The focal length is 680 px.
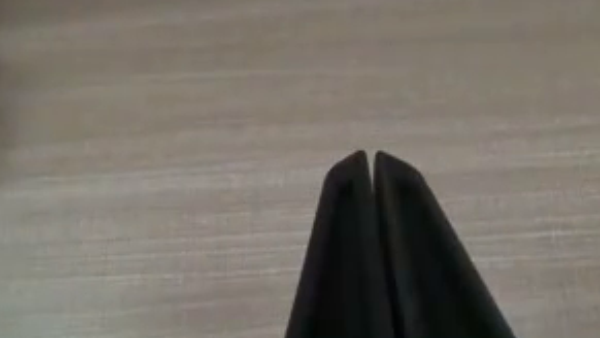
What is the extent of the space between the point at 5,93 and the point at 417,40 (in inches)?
10.28

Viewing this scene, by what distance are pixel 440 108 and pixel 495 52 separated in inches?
2.22

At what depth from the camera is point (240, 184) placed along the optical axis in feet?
1.241

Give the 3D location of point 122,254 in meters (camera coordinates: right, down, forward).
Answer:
(-0.095, 0.046, 0.361)

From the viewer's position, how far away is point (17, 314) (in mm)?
348

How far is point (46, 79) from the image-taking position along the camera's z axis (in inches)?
17.01

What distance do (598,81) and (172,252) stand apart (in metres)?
0.269

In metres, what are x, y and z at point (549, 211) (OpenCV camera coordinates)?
(0.135, 0.023, 0.359)

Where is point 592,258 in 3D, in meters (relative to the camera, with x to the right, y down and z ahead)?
(0.153, 0.047, 0.345)

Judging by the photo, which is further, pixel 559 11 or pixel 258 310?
pixel 559 11

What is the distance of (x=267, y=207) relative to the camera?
0.370 m

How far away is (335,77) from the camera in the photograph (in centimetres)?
41.4

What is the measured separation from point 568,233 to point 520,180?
3.9cm

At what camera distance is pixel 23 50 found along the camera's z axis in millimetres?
448

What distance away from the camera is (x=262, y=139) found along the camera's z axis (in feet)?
1.291

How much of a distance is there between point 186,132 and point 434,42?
16.3cm

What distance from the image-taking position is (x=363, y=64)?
418mm

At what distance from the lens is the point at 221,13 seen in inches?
17.77

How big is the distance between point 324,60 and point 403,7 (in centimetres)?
6.7

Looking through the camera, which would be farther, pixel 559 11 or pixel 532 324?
pixel 559 11

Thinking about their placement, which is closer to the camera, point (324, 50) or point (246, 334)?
point (246, 334)
